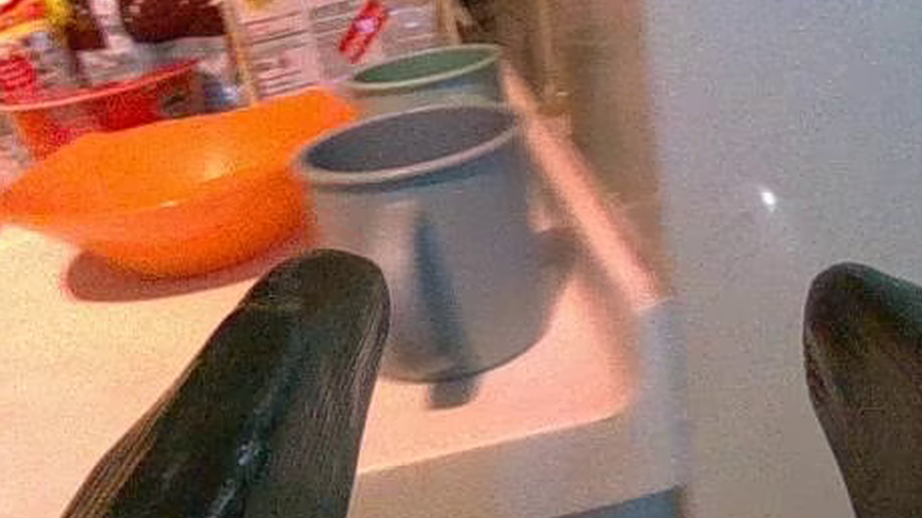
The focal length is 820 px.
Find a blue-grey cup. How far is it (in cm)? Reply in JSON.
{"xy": [416, 85], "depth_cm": 39.5}
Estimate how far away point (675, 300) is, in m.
0.24
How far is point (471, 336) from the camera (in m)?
0.28
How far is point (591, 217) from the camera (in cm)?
30.5
